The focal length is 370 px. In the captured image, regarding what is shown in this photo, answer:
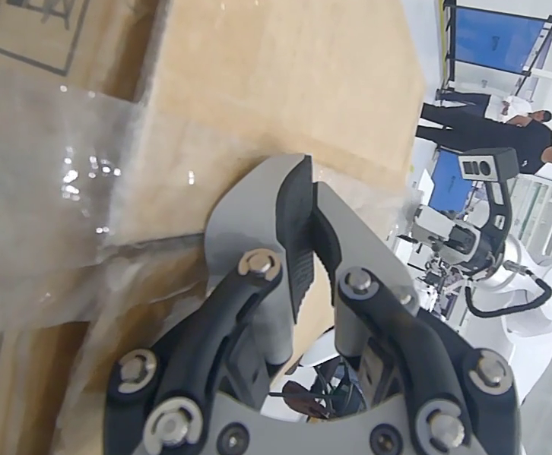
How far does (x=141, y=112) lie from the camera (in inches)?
2.75

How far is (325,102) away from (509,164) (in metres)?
0.338

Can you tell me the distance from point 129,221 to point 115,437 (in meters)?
0.040

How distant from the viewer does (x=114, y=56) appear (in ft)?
0.215

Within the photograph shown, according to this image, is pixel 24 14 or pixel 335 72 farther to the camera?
pixel 335 72

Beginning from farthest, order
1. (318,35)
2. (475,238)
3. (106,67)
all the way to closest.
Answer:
1. (475,238)
2. (318,35)
3. (106,67)

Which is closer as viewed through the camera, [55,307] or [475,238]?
[55,307]

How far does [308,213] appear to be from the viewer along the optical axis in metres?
0.117

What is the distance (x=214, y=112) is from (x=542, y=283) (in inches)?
17.57

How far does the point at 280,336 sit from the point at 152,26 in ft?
0.251

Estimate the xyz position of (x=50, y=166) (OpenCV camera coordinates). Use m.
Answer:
(-0.042, -0.011, 0.069)

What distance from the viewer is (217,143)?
0.299 ft

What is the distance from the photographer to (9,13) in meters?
0.077

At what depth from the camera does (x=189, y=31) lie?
0.071m

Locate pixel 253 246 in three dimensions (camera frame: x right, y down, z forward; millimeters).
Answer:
(-6, 5, 97)

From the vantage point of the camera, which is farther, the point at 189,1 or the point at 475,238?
the point at 475,238

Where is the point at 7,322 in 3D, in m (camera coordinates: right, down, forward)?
(-0.052, 0.018, 0.075)

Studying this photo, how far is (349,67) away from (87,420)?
0.146m

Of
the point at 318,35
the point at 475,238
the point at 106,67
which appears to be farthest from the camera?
the point at 475,238

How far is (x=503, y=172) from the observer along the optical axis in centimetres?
37.3

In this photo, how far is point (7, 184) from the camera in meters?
0.071

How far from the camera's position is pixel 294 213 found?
0.352 ft
